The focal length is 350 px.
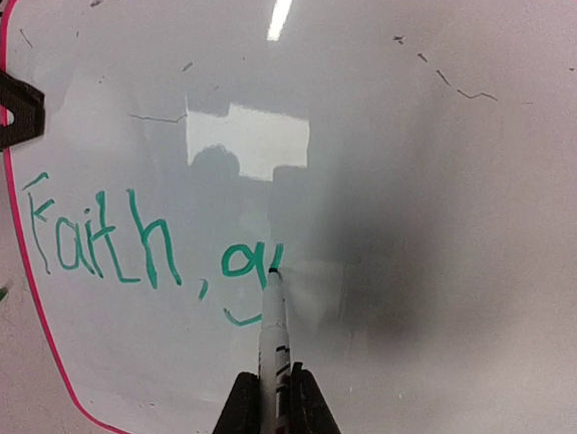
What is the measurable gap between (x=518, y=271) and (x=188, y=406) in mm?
187

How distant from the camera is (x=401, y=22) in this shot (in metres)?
0.100

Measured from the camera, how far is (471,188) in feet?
0.381

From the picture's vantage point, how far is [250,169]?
0.409 feet

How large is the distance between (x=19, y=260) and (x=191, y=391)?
0.306 m

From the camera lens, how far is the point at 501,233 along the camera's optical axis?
0.395 ft

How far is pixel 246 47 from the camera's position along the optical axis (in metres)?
0.110

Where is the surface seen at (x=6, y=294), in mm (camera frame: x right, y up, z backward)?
(-321, -91, -298)

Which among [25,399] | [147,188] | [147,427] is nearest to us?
[147,188]

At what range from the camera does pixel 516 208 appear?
116 mm

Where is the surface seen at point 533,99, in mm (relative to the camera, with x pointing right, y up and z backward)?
(91, 43, -101)

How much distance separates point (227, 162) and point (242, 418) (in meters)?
0.087

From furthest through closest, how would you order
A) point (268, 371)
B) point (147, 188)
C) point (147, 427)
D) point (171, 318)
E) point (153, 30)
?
point (147, 427) > point (171, 318) > point (147, 188) > point (153, 30) > point (268, 371)

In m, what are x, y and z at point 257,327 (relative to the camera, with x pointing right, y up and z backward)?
(-0.014, -0.049, -0.149)

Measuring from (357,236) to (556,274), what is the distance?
9.7 cm

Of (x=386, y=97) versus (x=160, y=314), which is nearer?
(x=386, y=97)

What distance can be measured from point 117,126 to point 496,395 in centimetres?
22.7

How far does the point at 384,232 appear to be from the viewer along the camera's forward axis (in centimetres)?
12.6

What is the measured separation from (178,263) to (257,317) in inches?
1.65

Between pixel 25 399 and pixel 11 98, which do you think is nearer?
pixel 11 98

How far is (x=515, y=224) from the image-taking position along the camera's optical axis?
11.8cm

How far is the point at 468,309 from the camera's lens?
13.3 centimetres

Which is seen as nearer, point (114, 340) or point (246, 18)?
point (246, 18)
